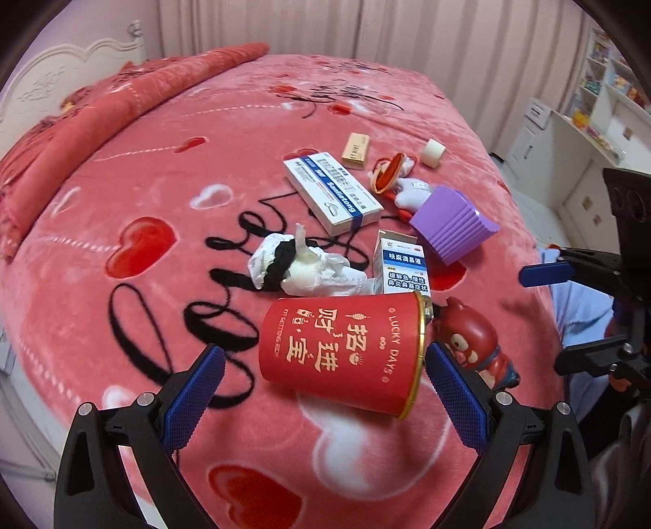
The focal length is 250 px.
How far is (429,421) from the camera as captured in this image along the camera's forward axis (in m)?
0.138

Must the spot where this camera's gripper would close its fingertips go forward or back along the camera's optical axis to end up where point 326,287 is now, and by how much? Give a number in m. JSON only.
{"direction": "forward", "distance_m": 0.039}

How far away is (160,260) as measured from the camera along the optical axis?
0.202 metres

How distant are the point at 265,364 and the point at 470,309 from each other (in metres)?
0.140

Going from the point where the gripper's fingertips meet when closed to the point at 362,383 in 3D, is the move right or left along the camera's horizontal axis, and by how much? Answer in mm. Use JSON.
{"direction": "right", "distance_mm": 19}

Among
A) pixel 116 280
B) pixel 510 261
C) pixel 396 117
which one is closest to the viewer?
pixel 116 280

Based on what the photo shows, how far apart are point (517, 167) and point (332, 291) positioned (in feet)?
6.485

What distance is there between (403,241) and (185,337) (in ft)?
0.623

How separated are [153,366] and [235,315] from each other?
7.9 centimetres

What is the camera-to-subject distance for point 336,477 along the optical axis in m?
0.117

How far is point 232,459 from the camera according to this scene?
0.120m

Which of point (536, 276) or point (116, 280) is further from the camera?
point (116, 280)

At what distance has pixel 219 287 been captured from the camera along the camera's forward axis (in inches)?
7.47

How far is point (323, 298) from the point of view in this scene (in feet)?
0.449

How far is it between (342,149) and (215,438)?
0.363 m

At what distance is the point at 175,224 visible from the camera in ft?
0.752

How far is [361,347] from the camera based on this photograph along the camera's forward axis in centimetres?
11.0

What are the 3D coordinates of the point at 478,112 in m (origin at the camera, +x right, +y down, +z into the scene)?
(1.175, -1.272, 1.295)

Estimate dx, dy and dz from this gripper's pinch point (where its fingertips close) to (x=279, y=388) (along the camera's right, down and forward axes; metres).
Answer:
(-0.028, 0.035, 0.020)

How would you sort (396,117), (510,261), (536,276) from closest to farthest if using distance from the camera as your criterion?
(536,276) < (510,261) < (396,117)

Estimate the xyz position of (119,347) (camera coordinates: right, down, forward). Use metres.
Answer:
(-0.169, 0.056, 0.152)

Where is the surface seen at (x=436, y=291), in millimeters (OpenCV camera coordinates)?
(97, 10, 200)

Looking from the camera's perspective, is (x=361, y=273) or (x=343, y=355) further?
(x=361, y=273)

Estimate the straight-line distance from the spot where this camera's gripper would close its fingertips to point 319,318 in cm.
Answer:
1.9

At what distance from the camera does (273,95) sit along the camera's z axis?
494 mm

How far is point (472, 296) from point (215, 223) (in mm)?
254

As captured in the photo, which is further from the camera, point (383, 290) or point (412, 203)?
point (412, 203)
